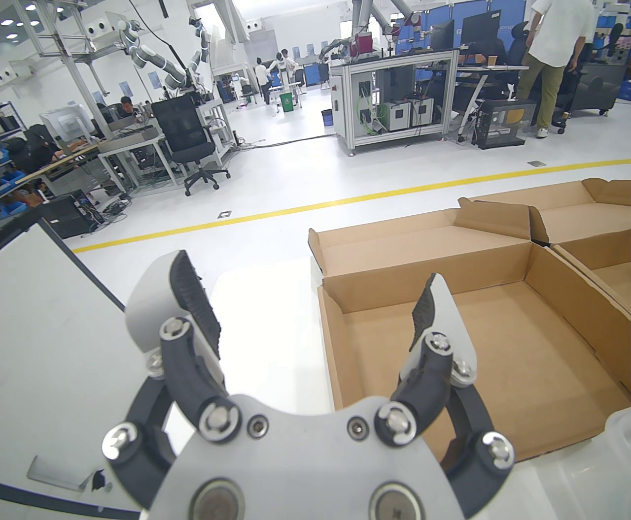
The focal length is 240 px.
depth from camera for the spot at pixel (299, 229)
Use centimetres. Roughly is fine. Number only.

196

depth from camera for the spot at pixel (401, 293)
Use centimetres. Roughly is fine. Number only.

35

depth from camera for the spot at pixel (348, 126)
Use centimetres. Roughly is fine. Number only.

283

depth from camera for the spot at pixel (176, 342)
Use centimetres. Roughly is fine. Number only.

8

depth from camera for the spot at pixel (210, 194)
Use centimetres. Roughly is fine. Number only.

288

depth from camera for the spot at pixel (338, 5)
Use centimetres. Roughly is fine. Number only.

427

